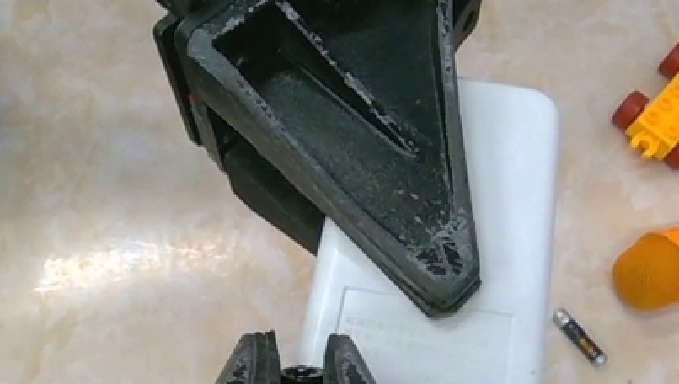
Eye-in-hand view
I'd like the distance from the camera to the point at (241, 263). Approx. 47.7 centimetres.
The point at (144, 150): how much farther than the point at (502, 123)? Approx. 32.6 centimetres.
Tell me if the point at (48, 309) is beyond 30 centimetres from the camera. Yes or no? Yes.
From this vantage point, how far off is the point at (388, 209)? Approx. 16.2 centimetres.
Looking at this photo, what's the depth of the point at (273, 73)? Approx. 17.6 centimetres.
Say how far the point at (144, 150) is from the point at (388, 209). Approx. 37.9 centimetres.
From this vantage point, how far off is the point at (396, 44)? Approx. 18.0 centimetres.
